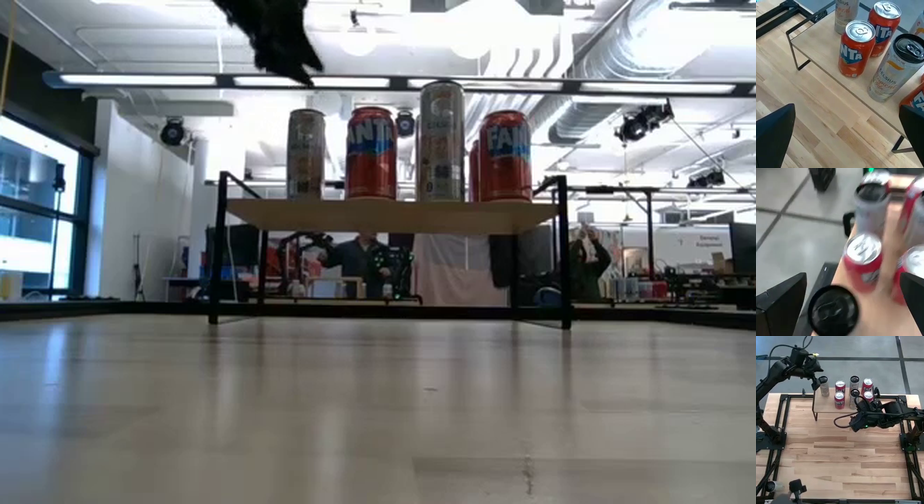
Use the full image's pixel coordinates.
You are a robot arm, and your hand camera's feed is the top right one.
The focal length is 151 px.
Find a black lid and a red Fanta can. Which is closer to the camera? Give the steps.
Black lid: at (910, 49), depth ~ 21.8 cm
Red Fanta can: at (856, 49), depth ~ 27.4 cm
Comparison: 21.8 < 27.4
Closer to the camera: black lid
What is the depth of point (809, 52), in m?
0.396
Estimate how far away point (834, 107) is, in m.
0.486
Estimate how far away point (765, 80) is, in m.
0.514
